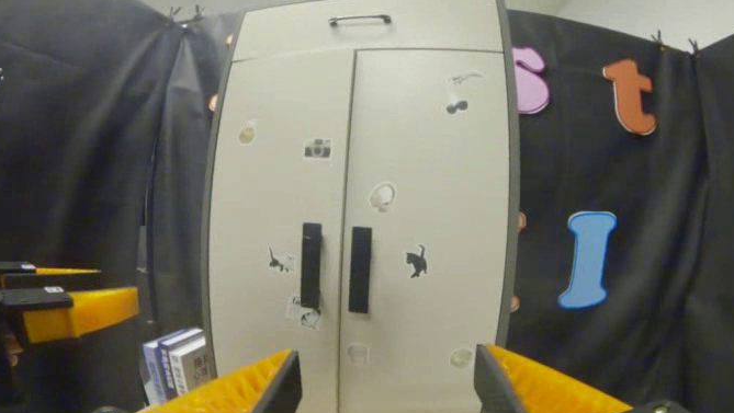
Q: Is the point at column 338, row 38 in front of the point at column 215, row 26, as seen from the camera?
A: yes
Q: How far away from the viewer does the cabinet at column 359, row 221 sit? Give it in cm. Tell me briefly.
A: Depth: 54.0 centimetres.
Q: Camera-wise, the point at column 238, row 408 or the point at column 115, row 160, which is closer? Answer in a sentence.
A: The point at column 238, row 408 is the nearer one.
